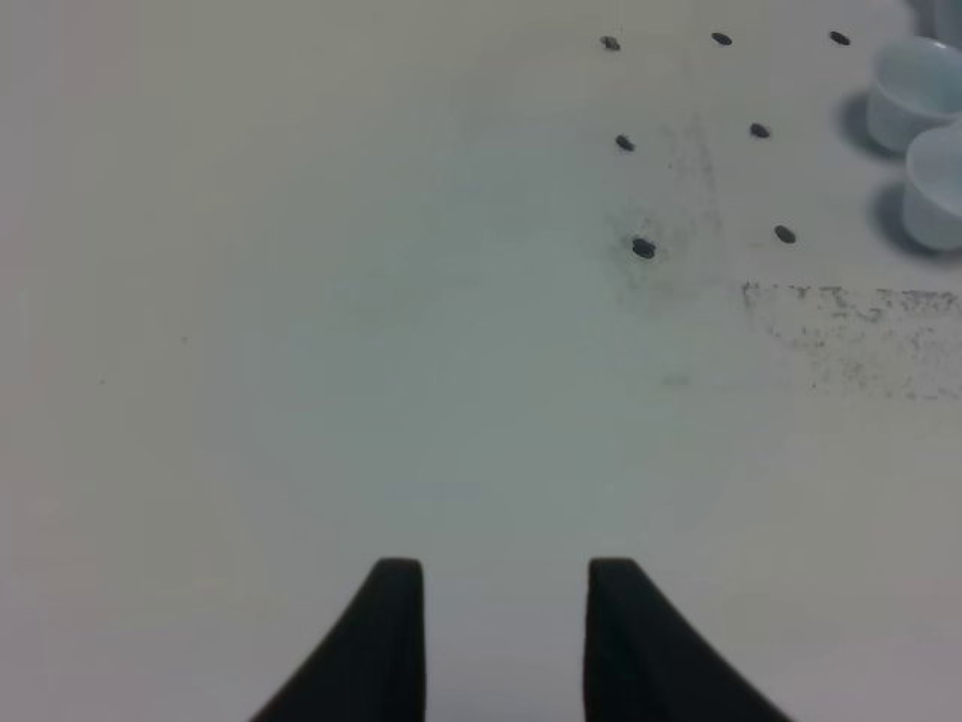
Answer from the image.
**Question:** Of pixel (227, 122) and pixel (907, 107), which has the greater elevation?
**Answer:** Pixel (907, 107).

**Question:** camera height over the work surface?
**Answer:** 33.6 centimetres.

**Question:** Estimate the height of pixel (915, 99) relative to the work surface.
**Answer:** 2.7 centimetres.

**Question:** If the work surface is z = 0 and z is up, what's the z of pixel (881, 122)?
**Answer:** 2.0 centimetres.

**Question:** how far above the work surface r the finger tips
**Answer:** 21.5 centimetres.

